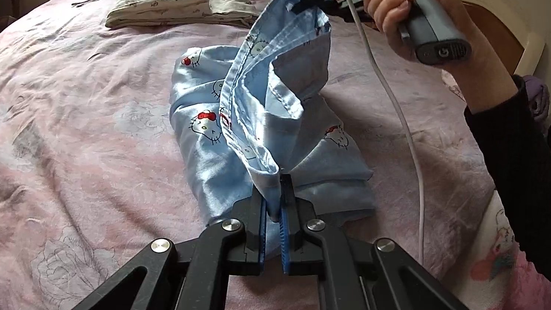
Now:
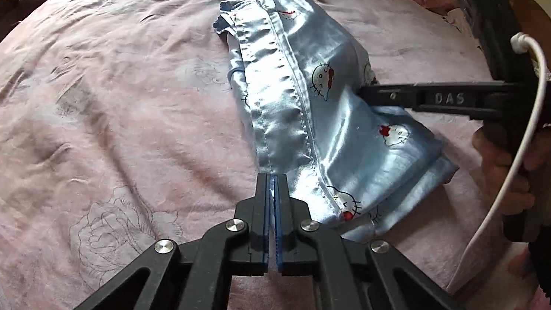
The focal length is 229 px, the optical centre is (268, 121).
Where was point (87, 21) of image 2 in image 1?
[40, 57]
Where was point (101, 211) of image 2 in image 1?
[54, 248]
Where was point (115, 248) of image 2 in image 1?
[67, 280]
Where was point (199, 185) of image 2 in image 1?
[131, 225]
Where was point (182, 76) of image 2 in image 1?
[119, 121]
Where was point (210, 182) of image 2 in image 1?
[140, 223]
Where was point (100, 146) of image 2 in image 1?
[50, 188]
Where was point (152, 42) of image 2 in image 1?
[95, 84]
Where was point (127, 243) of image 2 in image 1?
[77, 275]
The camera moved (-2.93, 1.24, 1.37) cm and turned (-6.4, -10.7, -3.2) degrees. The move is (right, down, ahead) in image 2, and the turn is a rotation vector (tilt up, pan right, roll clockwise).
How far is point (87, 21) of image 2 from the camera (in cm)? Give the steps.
In image 1: (40, 57)
Lens distortion: too large to triangulate
Depth by eye ≈ 28.1 cm
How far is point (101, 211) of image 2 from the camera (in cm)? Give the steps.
In image 1: (54, 248)
Lens distortion: too large to triangulate
Depth by eye ≈ 10.4 cm
